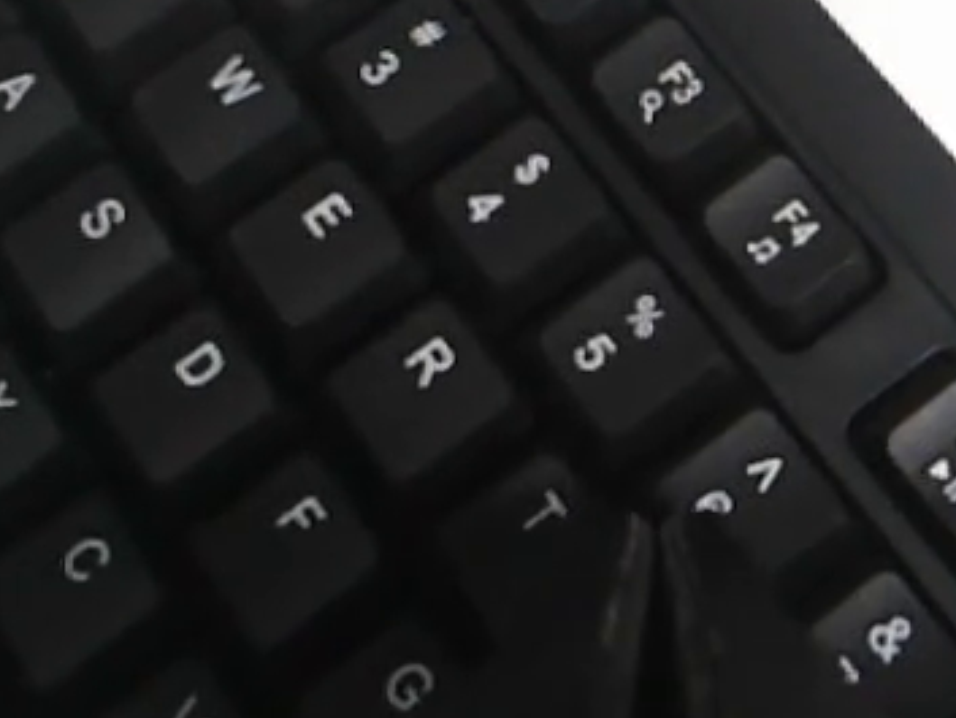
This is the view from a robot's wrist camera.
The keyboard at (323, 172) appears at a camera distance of 14 cm.
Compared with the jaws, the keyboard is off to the left.
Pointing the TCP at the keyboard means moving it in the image up.
